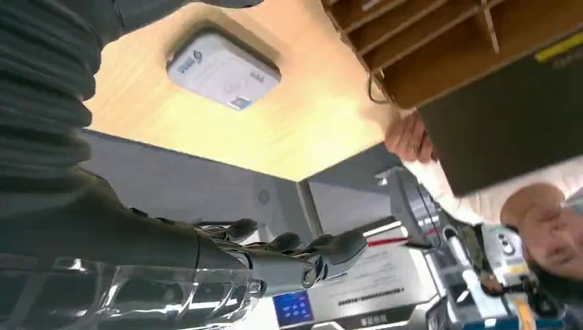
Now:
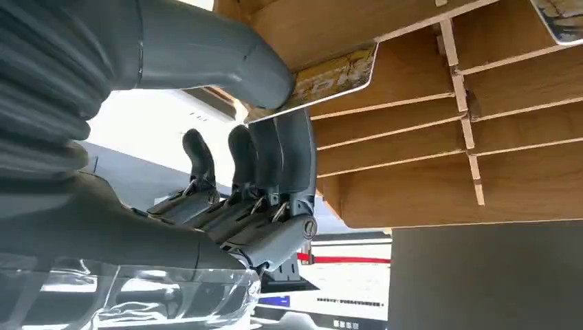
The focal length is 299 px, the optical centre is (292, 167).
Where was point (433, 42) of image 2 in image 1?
out of view
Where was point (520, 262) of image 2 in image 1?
[531, 108]
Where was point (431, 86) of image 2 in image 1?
out of view
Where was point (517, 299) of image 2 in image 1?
[538, 129]
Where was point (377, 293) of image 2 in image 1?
[395, 278]
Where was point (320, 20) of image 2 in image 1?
out of view
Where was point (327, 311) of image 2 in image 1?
[352, 313]
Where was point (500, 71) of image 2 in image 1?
out of view
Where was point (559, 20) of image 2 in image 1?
out of view
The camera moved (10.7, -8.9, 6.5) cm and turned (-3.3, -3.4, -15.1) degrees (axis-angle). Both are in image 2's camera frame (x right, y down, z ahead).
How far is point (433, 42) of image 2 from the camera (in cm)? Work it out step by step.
In image 1: out of view, so can't triangulate
Depth by eye ≈ 14.7 cm
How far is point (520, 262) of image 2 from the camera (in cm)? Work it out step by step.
In image 1: (531, 108)
Lens distortion: small
Corrected for the turn = (531, 108) rotated by (3.3, 3.4, 15.1) degrees = (573, 158)
Disparity in y = 158 − 262 = -104 px
Pixels from centre = 158 − 167 = -9 px
Depth = (focal length × move down − pixels from centre × move ahead) ÷ disparity = (299 × (-8.9) − (-9) × 6.5) ÷ (-104) = (-2661.1 − (-58.5)) ÷ (-104) = -2602.6 ÷ (-104) = 25.0 cm
